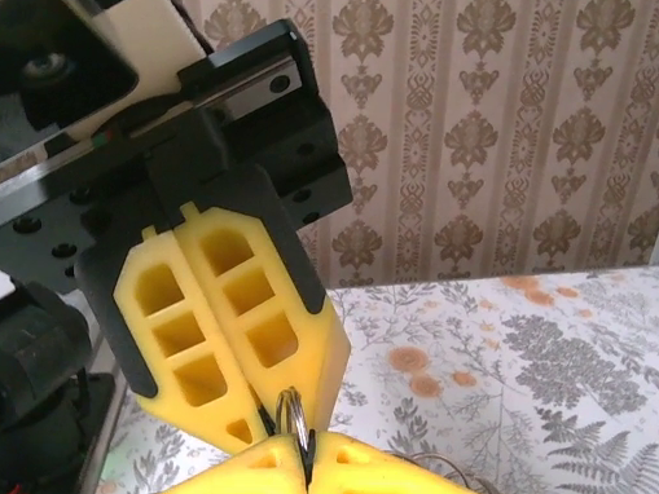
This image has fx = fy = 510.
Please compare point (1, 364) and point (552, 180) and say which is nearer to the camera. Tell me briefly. Point (1, 364) is closer to the camera.
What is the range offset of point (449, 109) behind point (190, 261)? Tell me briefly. 515 millimetres, approximately.
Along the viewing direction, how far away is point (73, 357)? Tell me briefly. Maybe 332 millimetres.
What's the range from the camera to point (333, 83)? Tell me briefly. I'd say 599 millimetres.
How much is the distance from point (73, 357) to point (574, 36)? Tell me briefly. Roughly 630 millimetres in a straight line.
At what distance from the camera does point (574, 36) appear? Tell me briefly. Its depth is about 615 millimetres.
